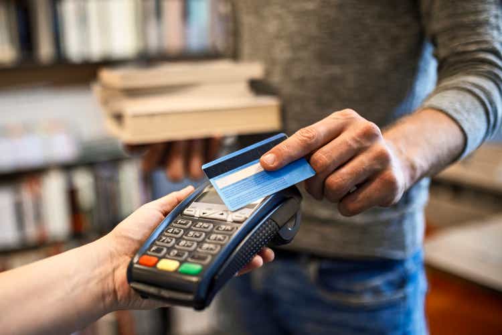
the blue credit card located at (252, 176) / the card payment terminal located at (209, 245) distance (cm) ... 6.9
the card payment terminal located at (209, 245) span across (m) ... 0.071
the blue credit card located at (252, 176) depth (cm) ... 60.6
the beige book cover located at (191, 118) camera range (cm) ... 80.6
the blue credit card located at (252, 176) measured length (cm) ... 8.0
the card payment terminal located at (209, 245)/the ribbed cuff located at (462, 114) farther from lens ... ribbed cuff
